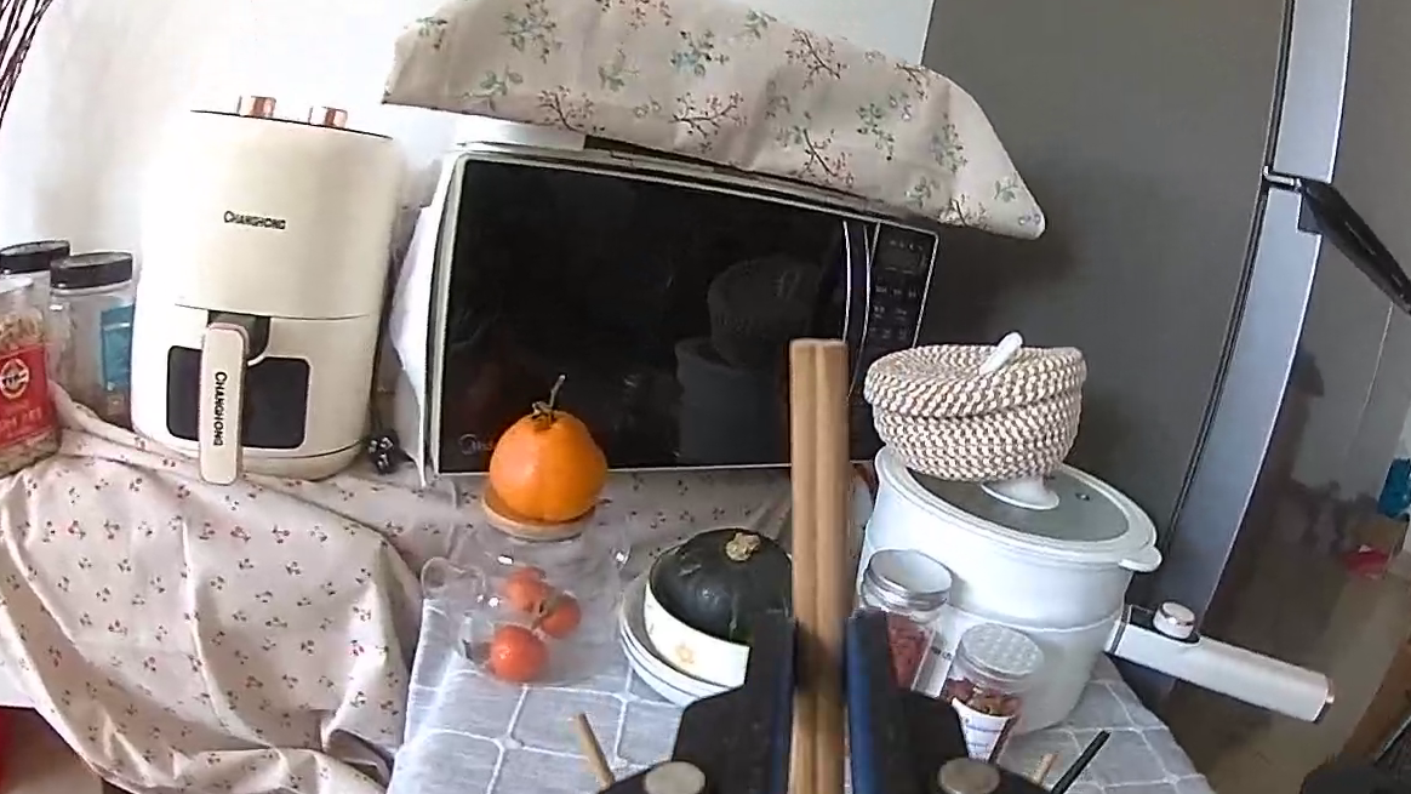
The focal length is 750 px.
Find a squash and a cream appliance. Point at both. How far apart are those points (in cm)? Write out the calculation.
Squash: at (718, 581), depth ≈ 52.8 cm
Cream appliance: at (267, 241), depth ≈ 43.0 cm
Difference in the image plane ≈ 42.1 cm
Depth difference = 52.8 - 43.0 = 9.8 cm
Total distance = sqrt(difference in the image plane^2 + depth difference^2) = sqrt(42.1^2 + 9.8^2) = 43.2 cm
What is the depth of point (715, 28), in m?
0.498
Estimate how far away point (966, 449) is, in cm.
53.0
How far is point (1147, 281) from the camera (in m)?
0.712
